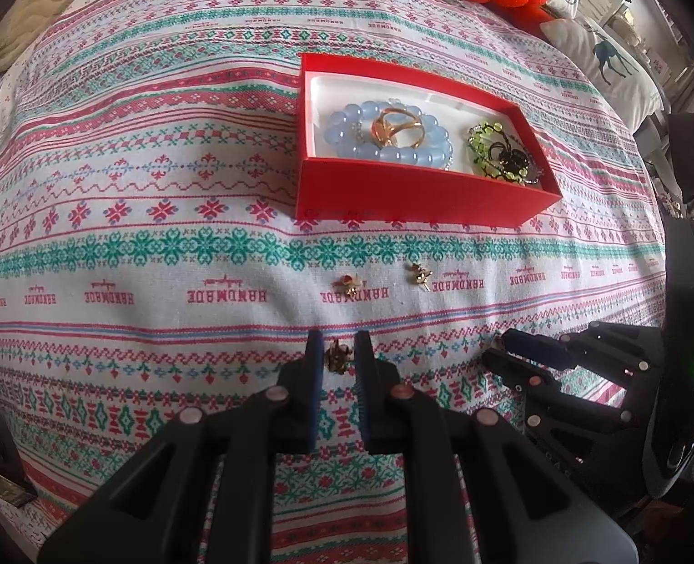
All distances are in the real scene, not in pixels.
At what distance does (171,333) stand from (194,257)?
0.132 feet

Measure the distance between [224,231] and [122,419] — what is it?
12.0 centimetres

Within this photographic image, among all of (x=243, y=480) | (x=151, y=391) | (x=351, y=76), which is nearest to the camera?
(x=243, y=480)

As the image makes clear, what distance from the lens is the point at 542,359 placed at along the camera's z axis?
146 mm

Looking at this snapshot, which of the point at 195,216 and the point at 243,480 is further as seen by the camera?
the point at 195,216

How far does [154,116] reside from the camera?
136 mm

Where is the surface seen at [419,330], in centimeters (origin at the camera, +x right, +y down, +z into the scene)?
(4.3, 2.9, 15.9)

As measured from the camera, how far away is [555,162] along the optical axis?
0.793ft

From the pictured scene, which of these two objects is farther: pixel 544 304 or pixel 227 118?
pixel 544 304

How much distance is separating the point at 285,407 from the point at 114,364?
0.113 metres

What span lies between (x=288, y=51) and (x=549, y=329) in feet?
1.066

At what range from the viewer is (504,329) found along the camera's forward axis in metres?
0.175

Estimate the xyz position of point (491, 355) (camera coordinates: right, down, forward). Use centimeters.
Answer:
(9.2, 4.8, 15.8)

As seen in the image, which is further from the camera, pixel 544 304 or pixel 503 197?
pixel 544 304

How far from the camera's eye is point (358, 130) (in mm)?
137

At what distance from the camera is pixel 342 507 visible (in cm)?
11.4

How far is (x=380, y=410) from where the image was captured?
0.243ft

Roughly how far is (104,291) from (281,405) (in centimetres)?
12.2

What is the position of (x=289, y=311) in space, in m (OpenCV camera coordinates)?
(-0.030, 0.015, 0.142)

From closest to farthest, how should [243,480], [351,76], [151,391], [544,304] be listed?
[243,480], [151,391], [351,76], [544,304]

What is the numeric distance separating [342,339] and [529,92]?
0.455m

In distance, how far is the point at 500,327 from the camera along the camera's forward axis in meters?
0.175

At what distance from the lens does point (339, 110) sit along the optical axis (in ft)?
0.475
